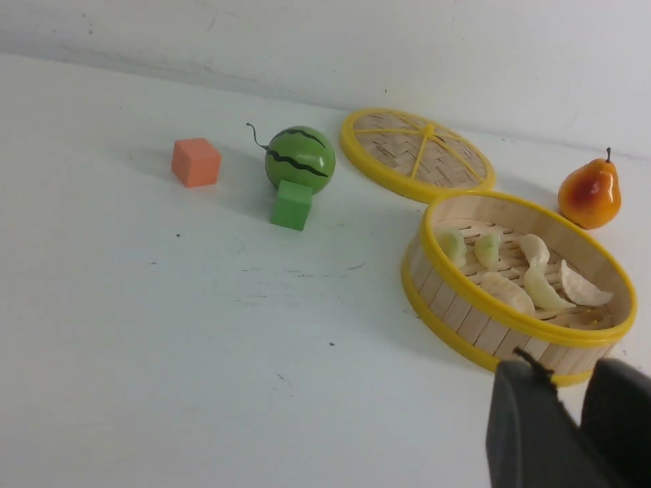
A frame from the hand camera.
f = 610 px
### Any idea how far pixel [409, 202] is from pixel [329, 219], in cm? Spell it out.
fourteen centimetres

### Looking at this photo, what's the depth of pixel [444, 282], in cm? Spell it out.
fifty-five centimetres

### Which of pixel [282, 72] and pixel [358, 369] is the camera farther from?
pixel [282, 72]

